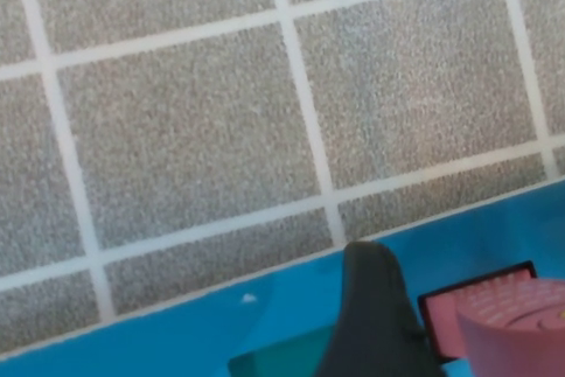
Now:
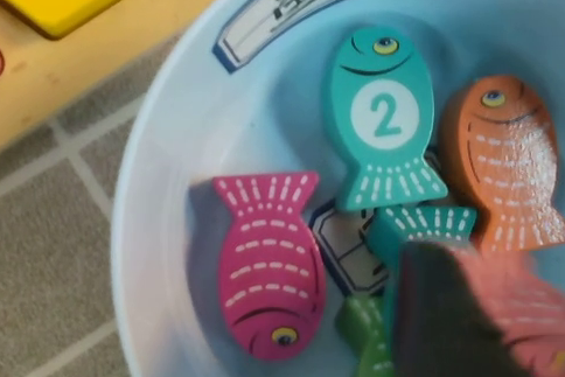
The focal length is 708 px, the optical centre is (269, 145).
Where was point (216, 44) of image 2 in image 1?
out of view
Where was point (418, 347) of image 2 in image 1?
on the gripper
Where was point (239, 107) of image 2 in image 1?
out of view
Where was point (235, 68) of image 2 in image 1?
out of view
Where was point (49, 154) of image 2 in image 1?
out of view
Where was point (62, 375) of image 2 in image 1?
out of view
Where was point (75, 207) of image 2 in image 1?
out of view
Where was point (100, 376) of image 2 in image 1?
out of view
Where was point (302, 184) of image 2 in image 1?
out of view
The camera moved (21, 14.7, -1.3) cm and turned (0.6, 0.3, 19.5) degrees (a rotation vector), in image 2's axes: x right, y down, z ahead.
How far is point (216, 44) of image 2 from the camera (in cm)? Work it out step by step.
Same point in image 1: out of view, so can't triangulate
Estimated depth ≈ 13.9 cm
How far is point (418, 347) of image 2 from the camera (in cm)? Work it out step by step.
Same point in image 1: it moves with the camera, so can't triangulate
Estimated depth ≈ 8.0 cm
